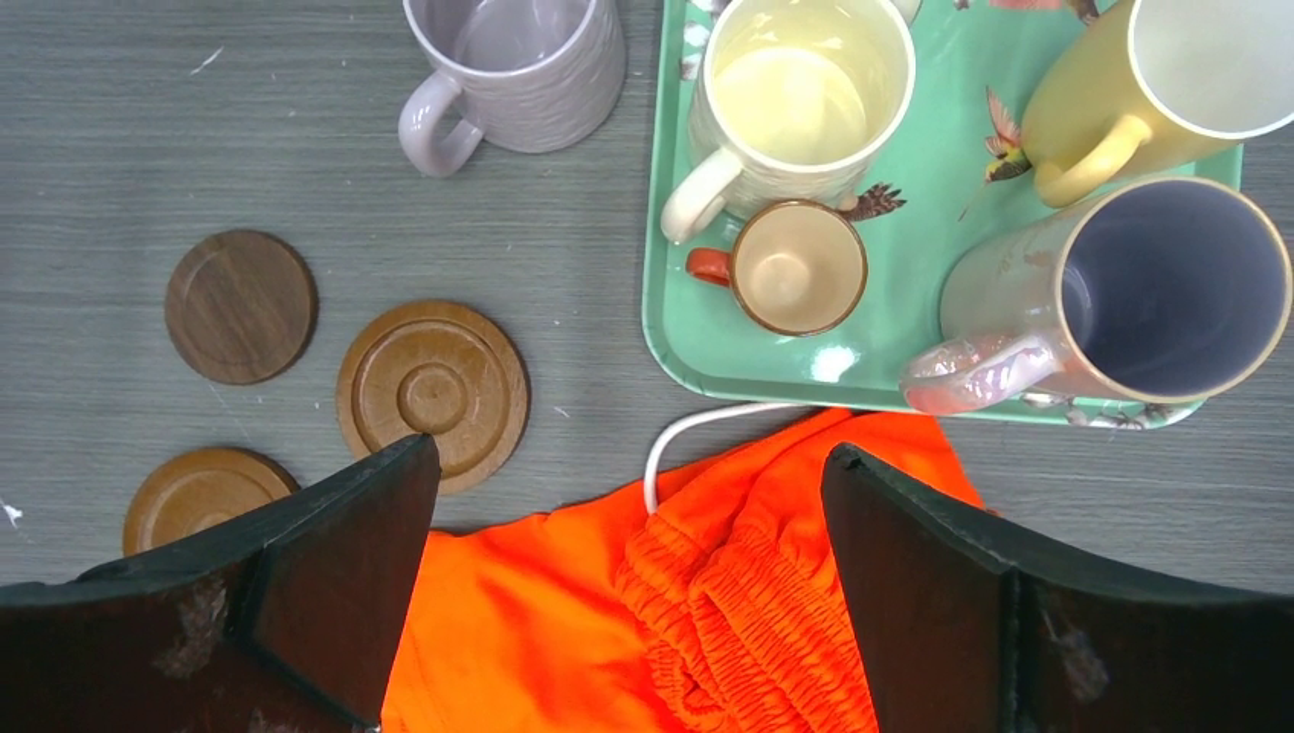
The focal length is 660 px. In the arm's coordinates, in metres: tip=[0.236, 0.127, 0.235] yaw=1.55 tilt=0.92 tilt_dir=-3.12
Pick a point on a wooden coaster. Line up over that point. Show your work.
Wooden coaster: pixel (434, 373)
Going straight down, the gripper lands at: (656, 425)
Gap right in the picture ≈ -0.125 m
Gap up in the picture ≈ 0.029 m
Picture right, in the arm's axes = (cos(yaw), sin(yaw)) = (cos(1.55), sin(1.55)) = (0.021, 1.000)
Picture up, in the arm's axes = (-sin(yaw), cos(yaw)) = (-1.000, 0.021)
Move = gap right × picture right + gap up × picture up = -0.125 × (0.021, 1.000) + 0.029 × (-1.000, 0.021) = (-0.032, -0.124) m
New position = tip + move = (0.236, 0.127) + (-0.032, -0.124) = (0.204, 0.003) m
Distance to move = √((-0.032)² + (-0.124)²) = 0.128 m
Lined up before moving (within 0.02 m)? 0.128 ≥ 0.02, so no
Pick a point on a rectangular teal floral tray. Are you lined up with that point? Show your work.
Rectangular teal floral tray: pixel (991, 46)
Going straight down, the gripper lands at: (656, 425)
Gap right in the picture ≈ 0.187 m
Gap up in the picture ≈ 0.209 m
Picture right, in the arm's axes = (cos(yaw), sin(yaw)) = (cos(1.55), sin(1.55)) = (0.021, 1.000)
Picture up, in the arm's axes = (-sin(yaw), cos(yaw)) = (-1.000, 0.021)
Move = gap right × picture right + gap up × picture up = 0.187 × (0.021, 1.000) + 0.209 × (-1.000, 0.021) = (-0.205, 0.191) m
New position = tip + move = (0.236, 0.127) + (-0.205, 0.191) = (0.031, 0.318) m
Distance to move = √((-0.205)² + 0.191²) = 0.280 m
Lined up (within 0.02 m)? 0.280 ≥ 0.02, so no
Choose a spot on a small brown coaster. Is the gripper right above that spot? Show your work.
Small brown coaster: pixel (212, 481)
Going straight down, the gripper lands at: (656, 425)
Gap right in the picture ≈ -0.254 m
Gap up in the picture ≈ -0.032 m
Picture right, in the arm's axes = (cos(yaw), sin(yaw)) = (cos(1.55), sin(1.55)) = (0.021, 1.000)
Picture up, in the arm's axes = (-sin(yaw), cos(yaw)) = (-1.000, 0.021)
Move = gap right × picture right + gap up × picture up = -0.254 × (0.021, 1.000) + (-0.032) × (-1.000, 0.021) = (0.027, -0.255) m
New position = tip + move = (0.236, 0.127) + (0.027, -0.255) = (0.263, -0.128) m
Distance to move = √(0.027² + (-0.255)²) = 0.256 m
Lined up (within 0.02 m)? 0.256 ≥ 0.02, so no
